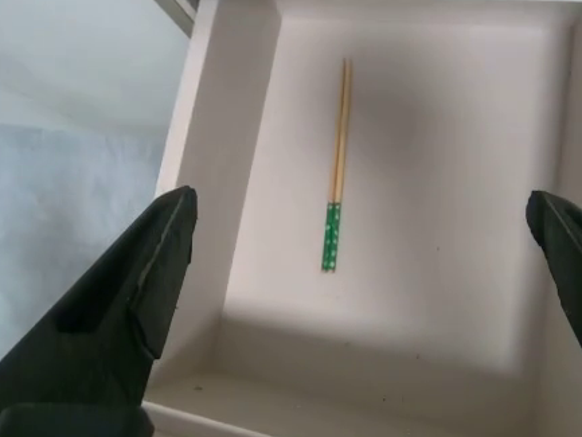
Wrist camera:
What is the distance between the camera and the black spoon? black spoon not found
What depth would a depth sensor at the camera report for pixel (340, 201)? around 46.8 centimetres
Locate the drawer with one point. (221, 174)
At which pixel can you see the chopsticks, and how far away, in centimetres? (335, 174), 47.1 centimetres
